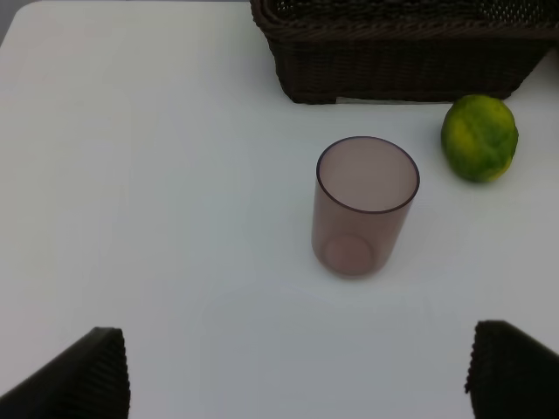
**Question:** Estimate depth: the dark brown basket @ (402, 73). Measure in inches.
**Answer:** 19.3in

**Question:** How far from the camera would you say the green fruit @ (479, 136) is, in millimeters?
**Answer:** 430mm

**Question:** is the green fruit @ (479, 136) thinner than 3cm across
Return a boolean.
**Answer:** False

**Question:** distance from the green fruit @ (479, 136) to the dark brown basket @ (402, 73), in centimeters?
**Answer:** 10.2cm

